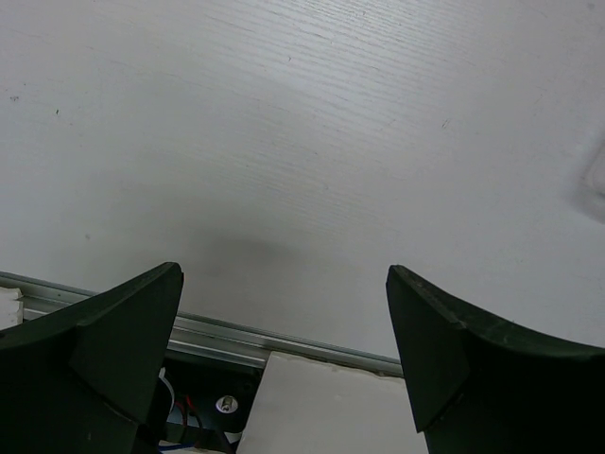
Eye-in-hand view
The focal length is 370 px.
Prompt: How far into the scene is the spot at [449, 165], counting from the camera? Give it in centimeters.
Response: Estimated at 28.1 centimeters.

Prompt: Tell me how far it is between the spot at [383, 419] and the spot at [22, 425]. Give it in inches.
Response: That's roughly 13.6 inches.

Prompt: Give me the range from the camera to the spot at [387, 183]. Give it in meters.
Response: 0.283 meters.

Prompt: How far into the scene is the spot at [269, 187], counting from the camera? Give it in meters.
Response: I'd estimate 0.280 meters.

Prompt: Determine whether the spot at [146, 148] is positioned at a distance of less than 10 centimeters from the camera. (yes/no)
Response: no

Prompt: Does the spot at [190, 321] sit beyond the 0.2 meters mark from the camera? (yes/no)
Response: yes

